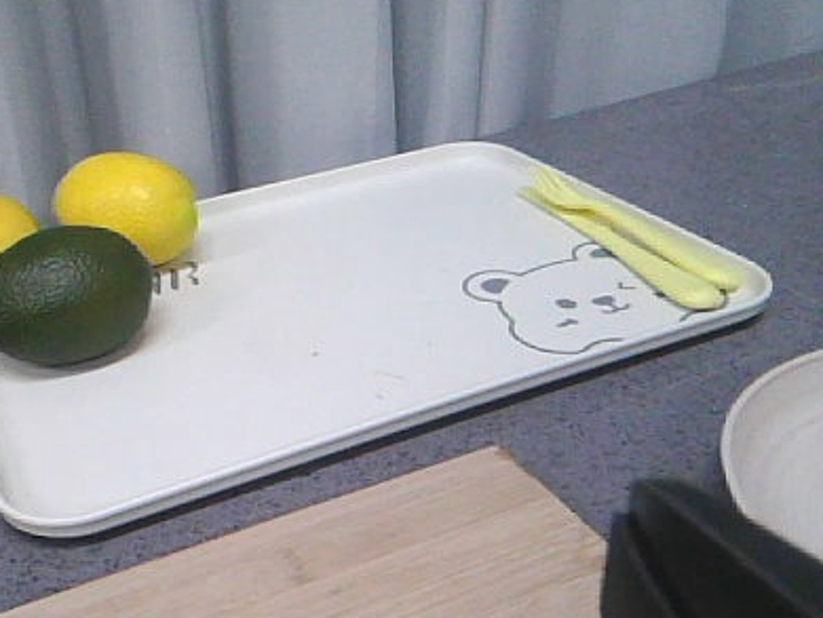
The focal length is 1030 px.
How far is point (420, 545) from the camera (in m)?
0.351
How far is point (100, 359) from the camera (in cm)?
50.0
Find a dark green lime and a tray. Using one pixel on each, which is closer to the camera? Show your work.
Dark green lime: at (62, 298), depth ≈ 46.1 cm
Tray: at (349, 304), depth ≈ 52.8 cm
Comparison: 46.1 < 52.8
Answer: dark green lime
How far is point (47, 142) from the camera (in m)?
0.649
